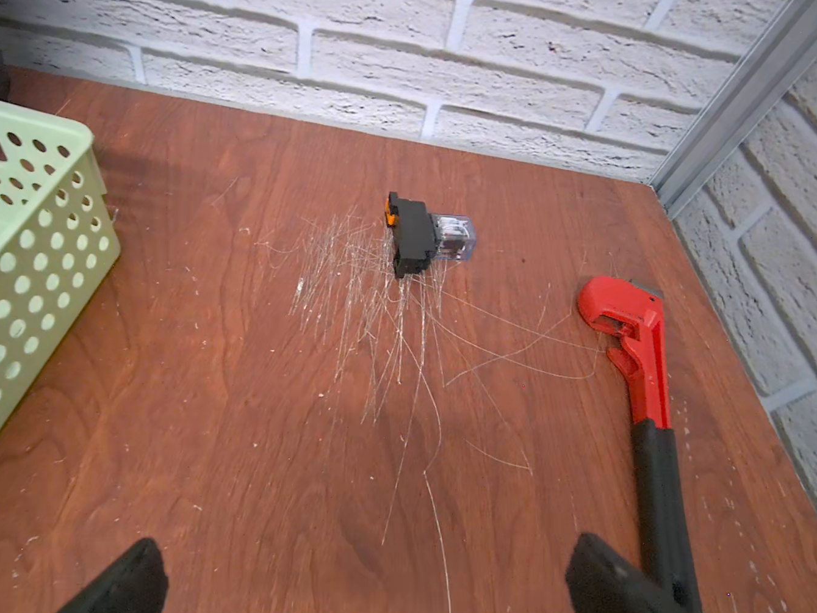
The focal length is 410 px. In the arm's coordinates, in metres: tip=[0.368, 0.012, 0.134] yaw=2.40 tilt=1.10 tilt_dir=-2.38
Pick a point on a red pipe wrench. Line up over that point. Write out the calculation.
Red pipe wrench: pixel (640, 360)
Where the gripper would land: (341, 609)
Error right in the picture ≈ 0.199 m
Error up in the picture ≈ 0.137 m
Picture right, in the arm's axes = (cos(yaw), sin(yaw)) = (cos(2.40), sin(2.40)) = (-0.737, 0.675)
Picture up, in the arm's axes = (-sin(yaw), cos(yaw)) = (-0.675, -0.737)
Move = error right * picture right + error up * picture up = 0.199 * (-0.737, 0.675) + 0.137 * (-0.675, -0.737) = (-0.239, 0.033) m
Target = tip + move = (0.368, 0.012) + (-0.239, 0.033) = (0.129, 0.045) m
Distance to move = sqrt((-0.239)^2 + 0.033^2) = 0.241 m
Lined up before the move (within 0.02 m)? 0.241 >= 0.02, so no
